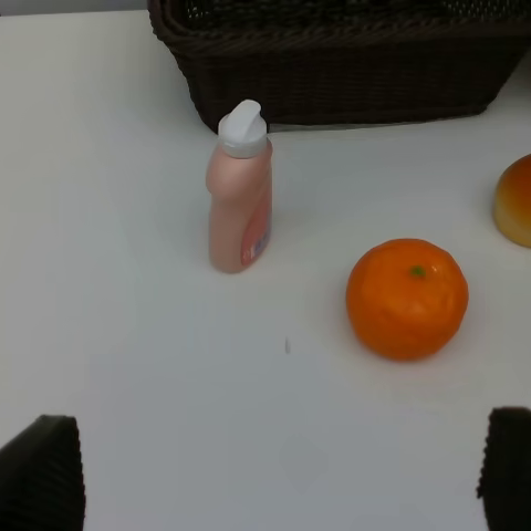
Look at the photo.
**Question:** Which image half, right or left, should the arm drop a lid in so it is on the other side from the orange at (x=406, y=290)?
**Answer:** left

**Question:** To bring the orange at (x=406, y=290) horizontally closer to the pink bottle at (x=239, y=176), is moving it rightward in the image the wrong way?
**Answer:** yes

